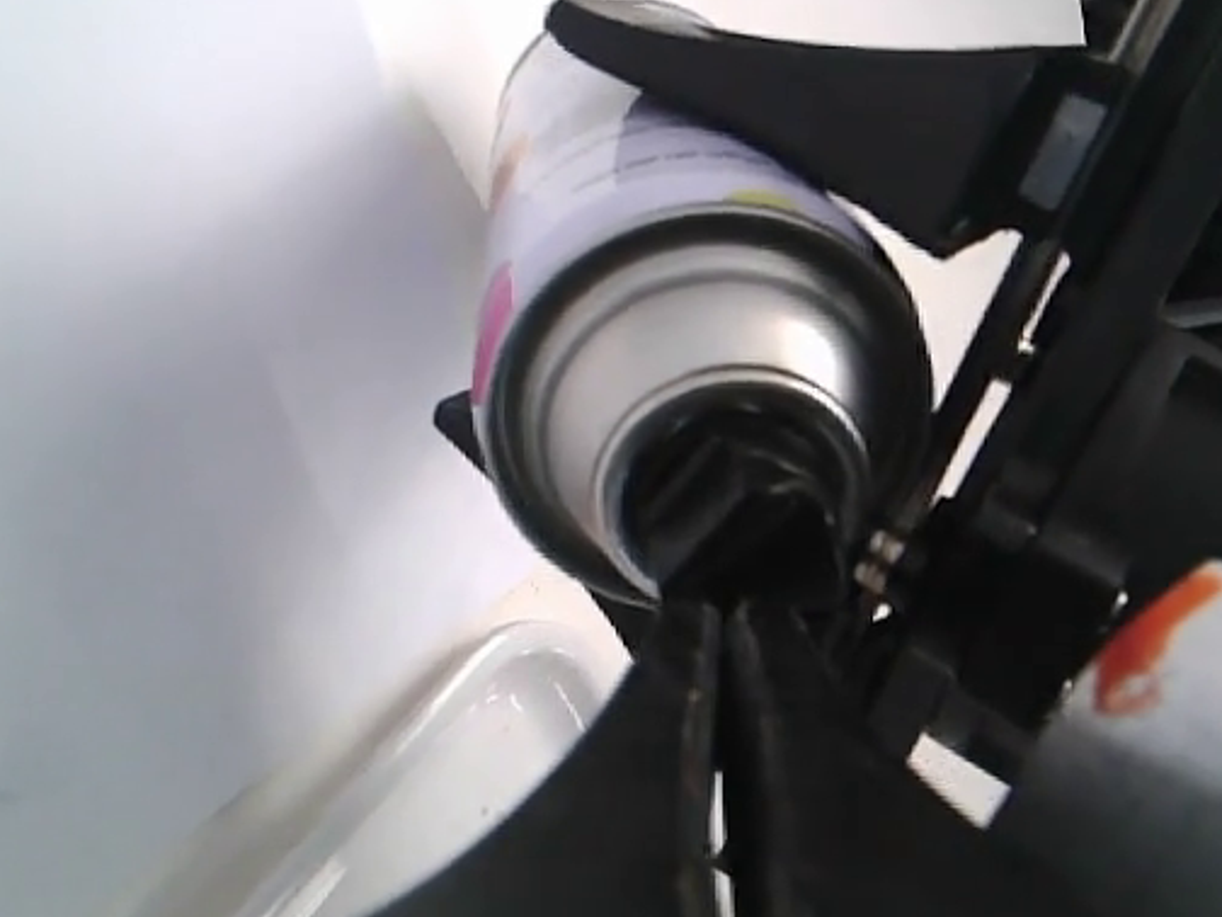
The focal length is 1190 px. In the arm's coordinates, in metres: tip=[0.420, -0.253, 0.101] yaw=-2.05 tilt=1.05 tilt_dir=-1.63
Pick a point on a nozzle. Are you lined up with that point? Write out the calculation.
Nozzle: pixel (723, 498)
Going straight down, the gripper lands at: (21, 619)
Offset right in the picture: about -0.001 m
Offset up in the picture: about 0.024 m
Picture right, in the arm's axes = (cos(yaw), sin(yaw)) = (cos(-2.05), sin(-2.05)) = (-0.461, -0.887)
Picture up, in the arm's axes = (-sin(yaw), cos(yaw)) = (0.887, -0.461)
Move = offset right * picture right + offset up * picture up = -0.001 * (-0.461, -0.887) + 0.024 * (0.887, -0.461) = (0.022, -0.010) m
New position = tip + move = (0.420, -0.253) + (0.022, -0.010) = (0.442, -0.263) m
Length of the move = sqrt(0.022^2 + (-0.010)^2) = 0.024 m
Lined up (within 0.02 m)? 0.024 >= 0.02, so no
